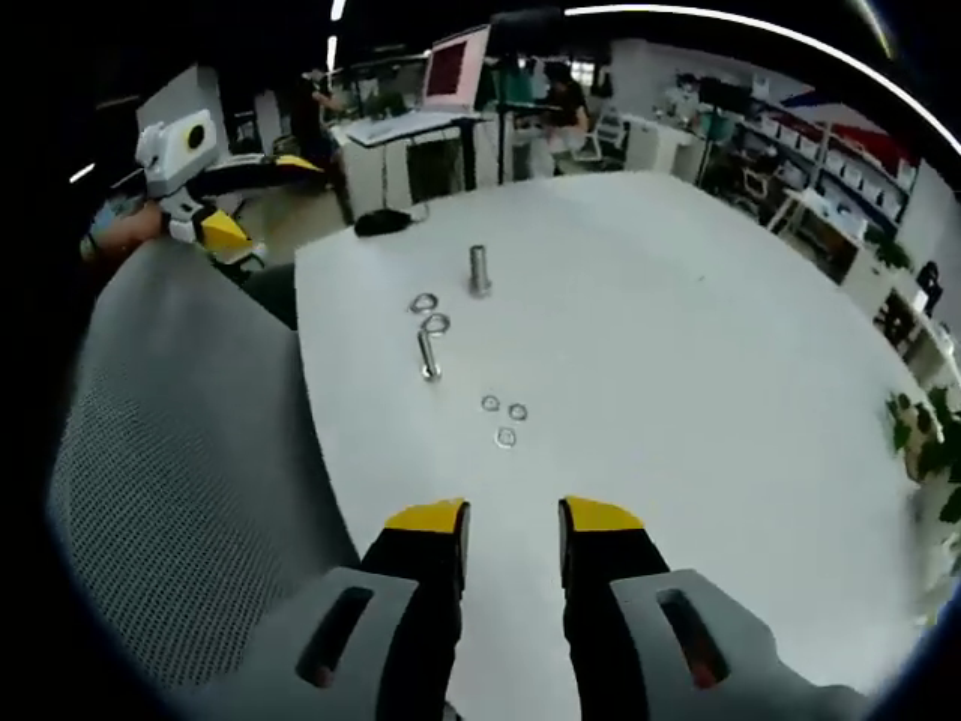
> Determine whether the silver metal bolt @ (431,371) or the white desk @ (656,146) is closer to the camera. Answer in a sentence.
In this photo, of the silver metal bolt @ (431,371) and the white desk @ (656,146), the one closer to the camera is the silver metal bolt.
